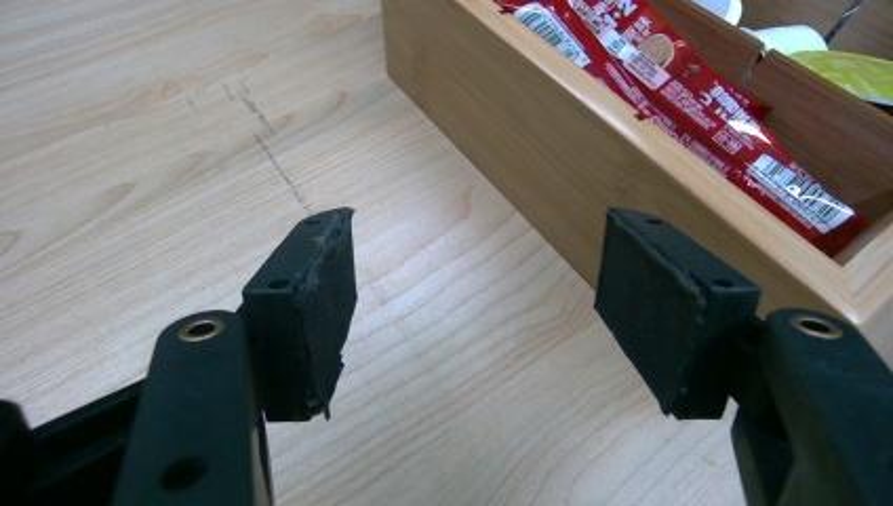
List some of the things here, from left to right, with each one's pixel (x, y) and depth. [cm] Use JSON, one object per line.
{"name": "wooden box", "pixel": [554, 140], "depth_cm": 16.9}
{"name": "red snack packet", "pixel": [702, 110], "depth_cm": 16.8}
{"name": "white plastic object", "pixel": [784, 39], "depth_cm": 19.5}
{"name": "green packet", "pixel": [868, 79], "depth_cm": 16.3}

